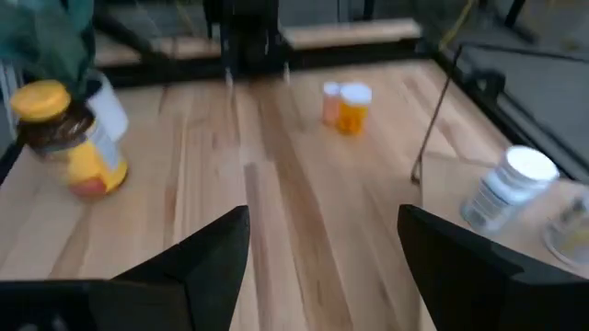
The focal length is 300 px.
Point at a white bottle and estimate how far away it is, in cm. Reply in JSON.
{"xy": [520, 178], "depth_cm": 24.5}
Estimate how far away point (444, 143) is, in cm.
44.6
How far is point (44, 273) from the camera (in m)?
0.307
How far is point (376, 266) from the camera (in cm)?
31.8
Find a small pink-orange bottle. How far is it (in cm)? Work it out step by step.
Position in the image: (329, 86)
Edge pixels: (331, 82), (331, 125)
Apparent span = 125 - 82 = 43 px
Real span ~ 6.6 cm
Depth = focal length * real span / apparent span = 300 * 6.6 / 43 = 46.0 cm
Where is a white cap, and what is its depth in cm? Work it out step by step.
Position in the image: (354, 92)
Edge pixels: (340, 93), (371, 93)
Apparent span = 371 - 340 = 31 px
Real span ~ 4.4 cm
Depth = focal length * real span / apparent span = 300 * 4.4 / 31 = 42.6 cm
